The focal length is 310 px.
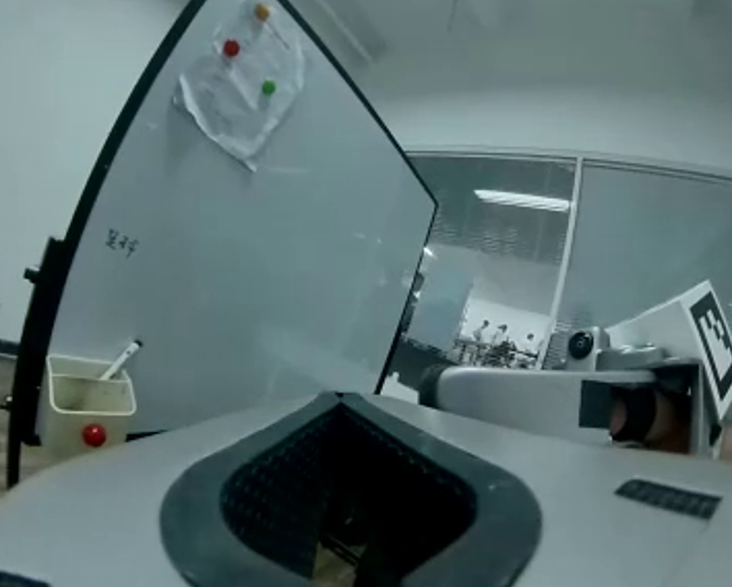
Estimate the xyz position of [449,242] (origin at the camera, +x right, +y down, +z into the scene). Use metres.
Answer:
(0.550, -0.322, 2.001)

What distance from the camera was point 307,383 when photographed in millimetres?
889

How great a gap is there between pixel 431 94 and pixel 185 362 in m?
2.537

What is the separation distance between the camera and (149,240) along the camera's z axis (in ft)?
1.351

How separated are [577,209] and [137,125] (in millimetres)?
2030

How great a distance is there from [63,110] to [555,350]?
3.225 m

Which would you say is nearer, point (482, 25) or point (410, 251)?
point (410, 251)

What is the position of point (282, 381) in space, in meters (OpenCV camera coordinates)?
(-0.213, 0.232, 0.791)

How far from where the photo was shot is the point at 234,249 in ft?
1.812

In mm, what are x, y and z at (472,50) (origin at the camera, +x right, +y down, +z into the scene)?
(924, -1935, 2032)

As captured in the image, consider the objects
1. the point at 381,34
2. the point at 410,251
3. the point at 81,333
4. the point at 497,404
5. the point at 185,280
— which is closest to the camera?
the point at 497,404

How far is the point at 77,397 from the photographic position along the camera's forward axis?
1.092 ft

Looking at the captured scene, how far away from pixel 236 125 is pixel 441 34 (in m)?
2.807

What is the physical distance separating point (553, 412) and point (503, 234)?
75.75 inches

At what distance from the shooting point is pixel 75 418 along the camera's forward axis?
0.970 ft

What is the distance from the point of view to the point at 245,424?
87 mm

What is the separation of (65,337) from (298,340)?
531mm

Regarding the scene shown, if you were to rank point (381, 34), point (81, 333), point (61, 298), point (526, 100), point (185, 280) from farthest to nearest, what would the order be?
point (381, 34)
point (526, 100)
point (185, 280)
point (81, 333)
point (61, 298)

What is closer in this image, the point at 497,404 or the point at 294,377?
the point at 497,404

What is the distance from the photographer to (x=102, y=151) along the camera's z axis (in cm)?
30.7

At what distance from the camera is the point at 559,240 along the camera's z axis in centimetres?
165.2

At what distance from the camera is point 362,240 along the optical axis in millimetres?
926

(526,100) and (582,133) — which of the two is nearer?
(582,133)
